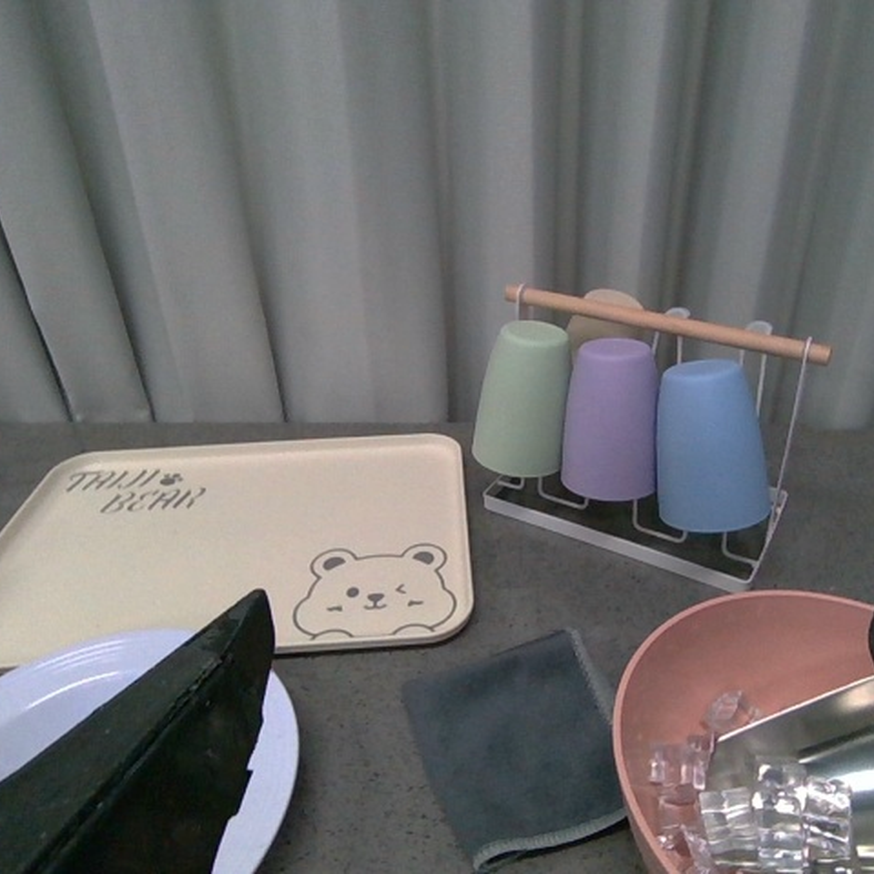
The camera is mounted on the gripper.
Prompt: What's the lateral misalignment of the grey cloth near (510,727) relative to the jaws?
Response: 1 mm left.

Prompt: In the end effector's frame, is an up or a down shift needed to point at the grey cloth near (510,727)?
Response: Down.

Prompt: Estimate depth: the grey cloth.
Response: 429 mm.

